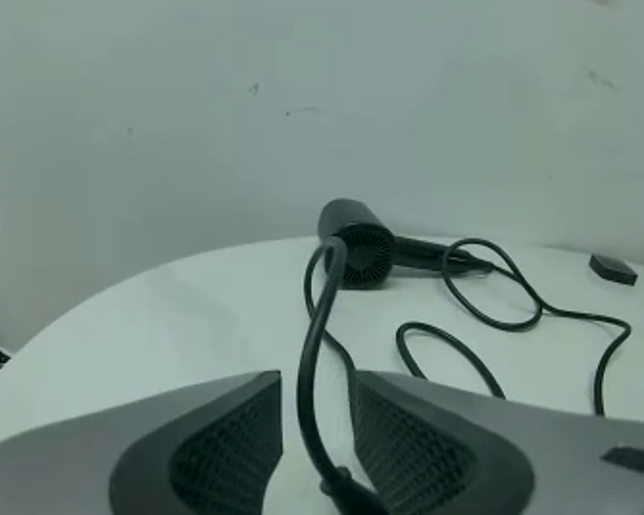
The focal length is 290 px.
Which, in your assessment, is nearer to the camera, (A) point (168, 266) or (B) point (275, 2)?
(A) point (168, 266)

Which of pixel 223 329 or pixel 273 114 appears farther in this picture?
pixel 273 114

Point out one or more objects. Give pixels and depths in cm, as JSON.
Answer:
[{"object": "hair dryer", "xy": [356, 245], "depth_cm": 26.9}]

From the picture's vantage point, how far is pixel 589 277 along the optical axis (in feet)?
1.133

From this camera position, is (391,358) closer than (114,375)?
No

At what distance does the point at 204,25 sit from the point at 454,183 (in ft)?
1.578

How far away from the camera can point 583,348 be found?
214mm

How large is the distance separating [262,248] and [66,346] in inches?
9.18

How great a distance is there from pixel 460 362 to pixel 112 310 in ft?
0.977

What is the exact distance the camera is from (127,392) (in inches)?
6.26

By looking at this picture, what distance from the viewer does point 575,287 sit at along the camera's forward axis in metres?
0.321

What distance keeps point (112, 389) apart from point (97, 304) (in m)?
0.109

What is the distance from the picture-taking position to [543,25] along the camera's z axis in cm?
31.0

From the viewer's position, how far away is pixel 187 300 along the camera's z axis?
257 mm

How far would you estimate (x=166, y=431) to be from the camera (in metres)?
0.065

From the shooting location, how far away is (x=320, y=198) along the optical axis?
46.0cm

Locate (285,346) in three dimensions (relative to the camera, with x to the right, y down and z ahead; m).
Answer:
(-0.028, 0.069, 0.220)

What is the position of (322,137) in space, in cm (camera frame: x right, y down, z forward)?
(0.0, -18.5, 42.3)
